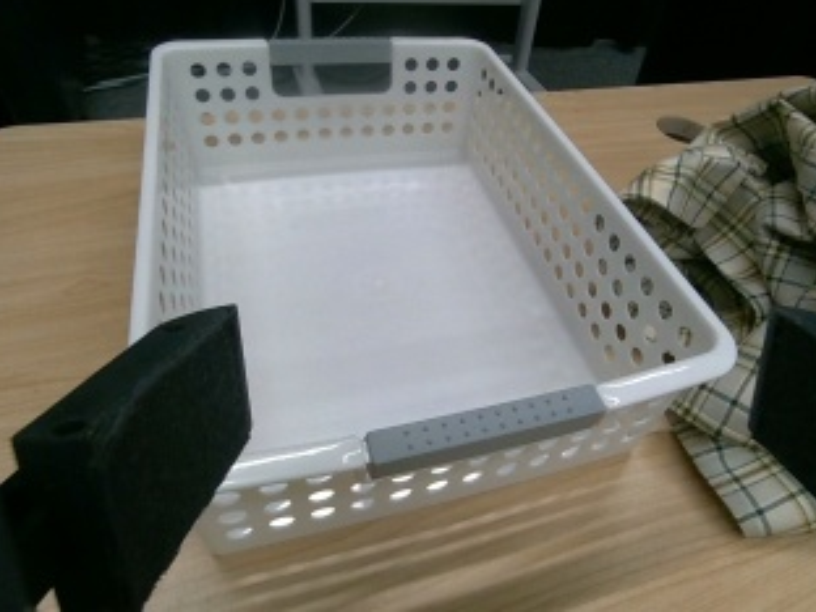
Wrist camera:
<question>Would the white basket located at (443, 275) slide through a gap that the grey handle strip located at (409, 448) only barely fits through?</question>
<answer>no</answer>
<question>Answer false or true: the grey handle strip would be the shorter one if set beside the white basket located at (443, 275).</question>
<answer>true</answer>
